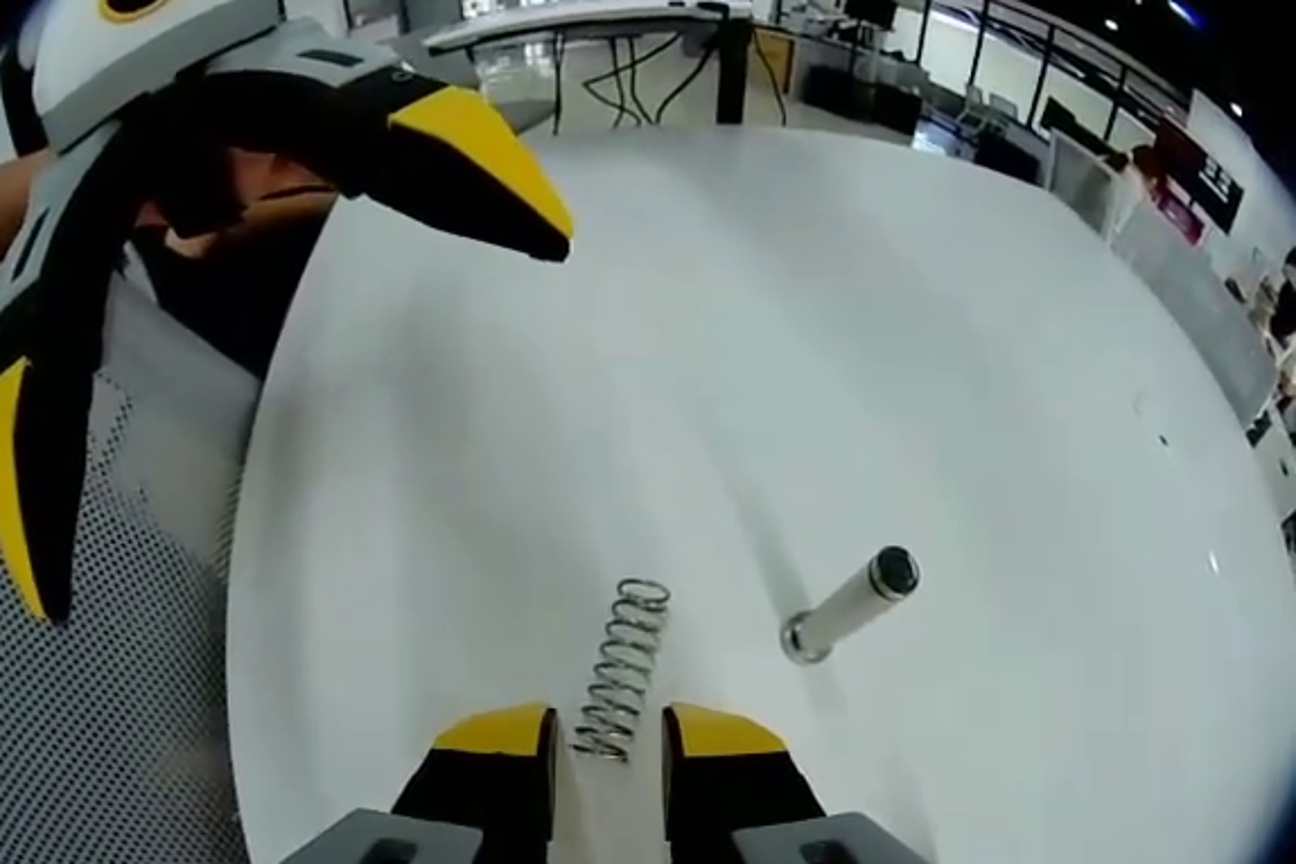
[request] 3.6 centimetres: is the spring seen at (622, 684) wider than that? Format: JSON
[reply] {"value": false}
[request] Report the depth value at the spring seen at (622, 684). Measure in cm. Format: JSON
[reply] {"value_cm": 13.1}
